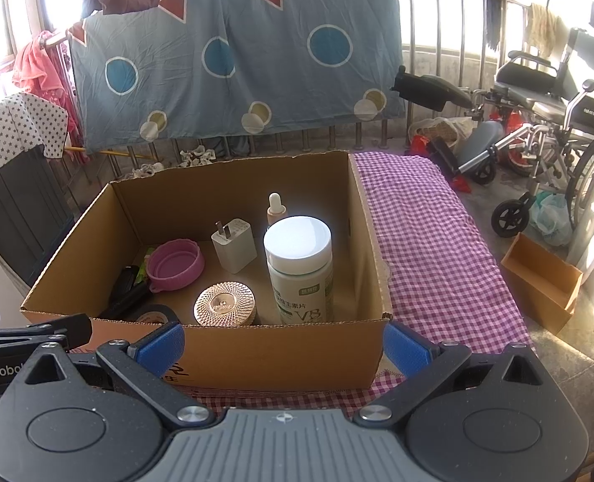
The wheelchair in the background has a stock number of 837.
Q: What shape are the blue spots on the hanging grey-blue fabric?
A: The blue spots are round.
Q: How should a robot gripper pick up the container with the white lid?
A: Grip it gently around its sides and keep it upright while lifting.
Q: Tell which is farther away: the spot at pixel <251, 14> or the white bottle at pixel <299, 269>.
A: That would be the spot at pixel <251, 14>.
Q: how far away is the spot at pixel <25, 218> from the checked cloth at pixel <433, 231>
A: About 50.7 inches, straight-line.
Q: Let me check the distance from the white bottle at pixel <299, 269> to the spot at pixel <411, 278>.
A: approx 6.3 inches
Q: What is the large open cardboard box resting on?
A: A purple and white checked cloth
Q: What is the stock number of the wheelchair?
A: The wheelchair's stock number is 837.
